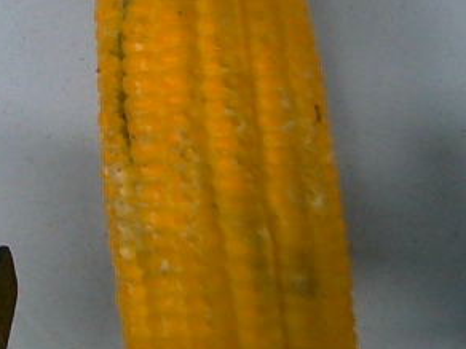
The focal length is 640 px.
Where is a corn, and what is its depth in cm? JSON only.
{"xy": [229, 241], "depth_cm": 11.4}
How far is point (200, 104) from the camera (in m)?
0.12
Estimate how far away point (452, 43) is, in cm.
16.4
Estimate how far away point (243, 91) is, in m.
0.12
